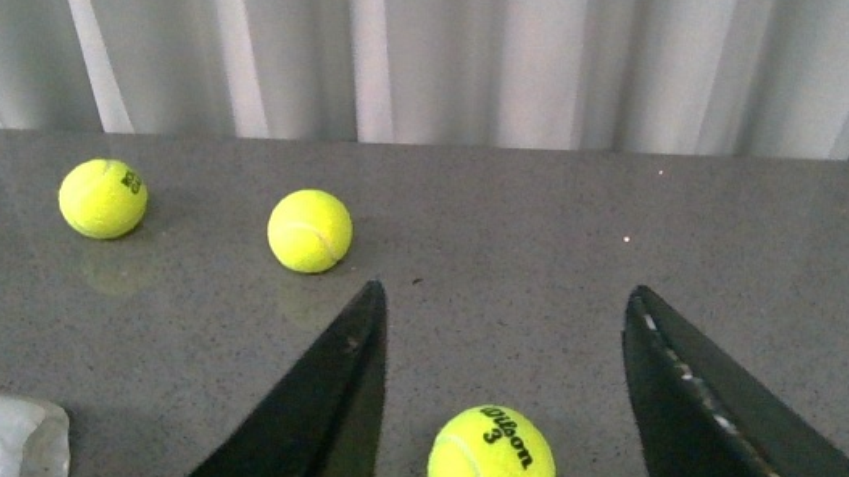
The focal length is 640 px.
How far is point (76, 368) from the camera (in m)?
0.439
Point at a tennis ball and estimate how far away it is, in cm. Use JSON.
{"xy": [490, 464], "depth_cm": 31.8}
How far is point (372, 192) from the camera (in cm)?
63.5
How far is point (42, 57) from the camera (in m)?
0.708
